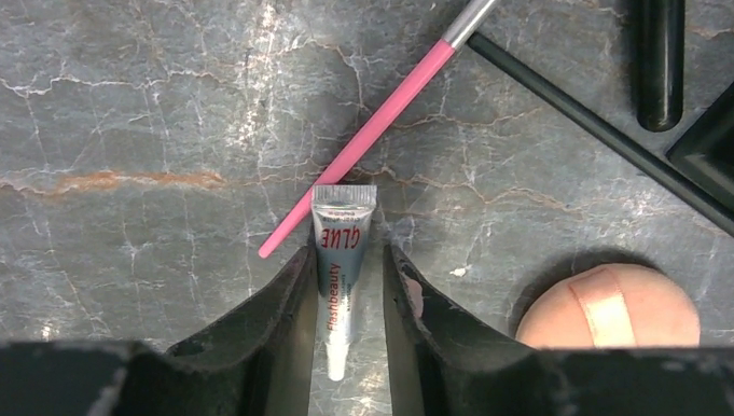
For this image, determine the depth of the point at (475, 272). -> I'd estimate 0.154 m.
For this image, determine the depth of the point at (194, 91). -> I'd estimate 0.131 m.
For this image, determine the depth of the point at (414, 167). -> I'd estimate 0.140 m.
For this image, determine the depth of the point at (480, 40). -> I'd estimate 0.123 m.
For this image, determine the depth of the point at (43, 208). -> I'd estimate 0.146 m.
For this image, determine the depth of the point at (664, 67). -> I'd estimate 0.118 m.
